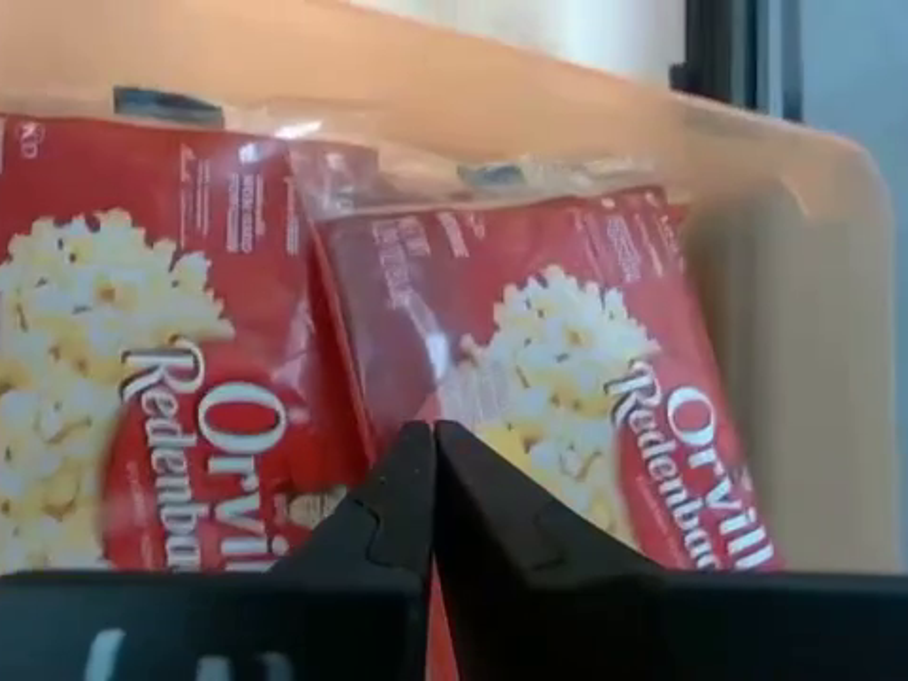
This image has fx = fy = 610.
Question: Please report the distance between the fingertips and the popcorn bag at (93,422).
Answer: 2.4 inches

